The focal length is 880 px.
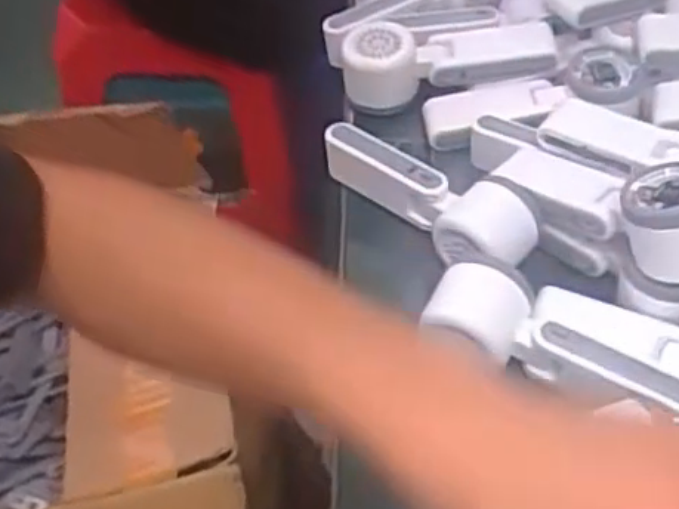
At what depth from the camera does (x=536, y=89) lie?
63.9cm

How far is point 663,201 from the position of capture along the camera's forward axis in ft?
1.595

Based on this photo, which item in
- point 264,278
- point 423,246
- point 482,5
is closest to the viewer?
point 264,278

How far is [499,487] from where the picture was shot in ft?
0.949

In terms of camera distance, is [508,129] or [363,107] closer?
[508,129]

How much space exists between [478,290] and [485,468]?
0.256 metres

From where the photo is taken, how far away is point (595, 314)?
1.778 feet

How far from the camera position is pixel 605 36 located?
0.635 metres

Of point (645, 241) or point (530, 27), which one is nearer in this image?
point (645, 241)

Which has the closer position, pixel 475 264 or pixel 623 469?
pixel 623 469

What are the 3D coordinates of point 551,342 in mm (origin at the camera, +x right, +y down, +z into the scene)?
(122, 51, 500)

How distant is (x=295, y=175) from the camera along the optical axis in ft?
3.663

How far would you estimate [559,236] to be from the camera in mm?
556

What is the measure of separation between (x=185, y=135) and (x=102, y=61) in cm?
34.8

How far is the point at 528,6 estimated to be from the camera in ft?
2.124

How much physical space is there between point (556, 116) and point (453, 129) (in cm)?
7.6

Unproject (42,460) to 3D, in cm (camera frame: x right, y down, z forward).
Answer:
(-27.0, 18.8, 87.0)

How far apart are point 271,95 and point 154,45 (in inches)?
5.93

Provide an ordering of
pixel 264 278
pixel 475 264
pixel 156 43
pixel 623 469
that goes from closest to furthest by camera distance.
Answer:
pixel 623 469, pixel 264 278, pixel 475 264, pixel 156 43

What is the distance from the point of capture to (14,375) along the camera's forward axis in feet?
3.072

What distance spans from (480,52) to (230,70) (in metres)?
0.495

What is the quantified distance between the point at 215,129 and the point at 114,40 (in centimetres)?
15.6

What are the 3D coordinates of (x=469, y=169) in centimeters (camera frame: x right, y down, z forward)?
(9.6, -6.3, 63.9)
